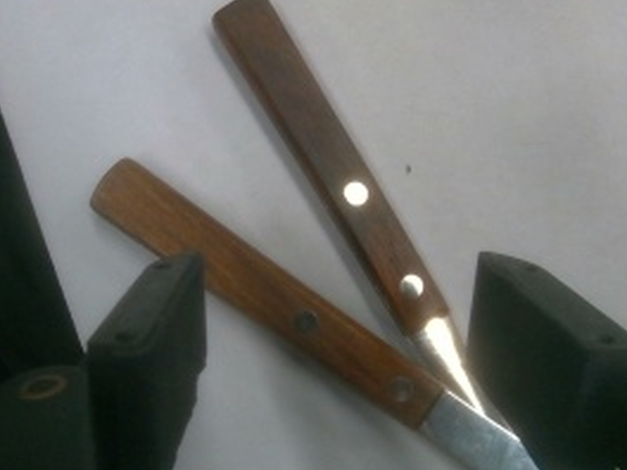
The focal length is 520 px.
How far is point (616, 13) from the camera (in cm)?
15.1
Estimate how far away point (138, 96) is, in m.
0.140
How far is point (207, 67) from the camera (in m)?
0.142
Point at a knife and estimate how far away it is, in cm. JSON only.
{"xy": [136, 200], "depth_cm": 13.1}
